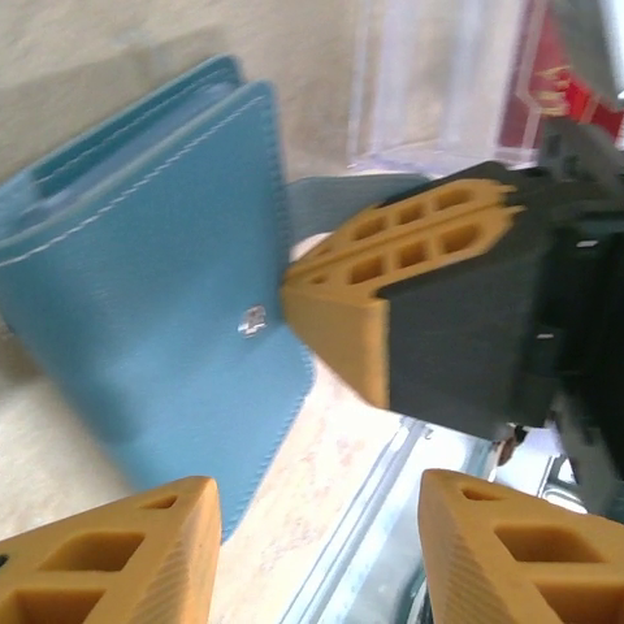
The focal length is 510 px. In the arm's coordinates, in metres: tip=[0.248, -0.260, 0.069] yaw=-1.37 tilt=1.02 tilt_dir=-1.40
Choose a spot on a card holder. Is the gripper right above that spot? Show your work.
Card holder: at (148, 299)
Going straight down, the gripper lands at: (162, 419)
Offset right in the image ≈ 0.001 m
Offset up in the image ≈ 0.029 m
Image right, in the arm's axes = (cos(yaw), sin(yaw)) = (cos(-1.37), sin(-1.37)) = (0.199, -0.980)
Image up, in the arm's axes = (-sin(yaw), cos(yaw)) = (0.980, 0.199)
Move = offset right × image right + offset up × image up = 0.001 × (0.199, -0.980) + 0.029 × (0.980, 0.199) = (0.029, 0.005) m
New position = tip + move = (0.248, -0.260) + (0.029, 0.005) = (0.277, -0.255) m
Distance to move = √(0.029² + 0.005²) = 0.029 m
Lined up (within 0.02 m)? 0.029 ≥ 0.02, so no
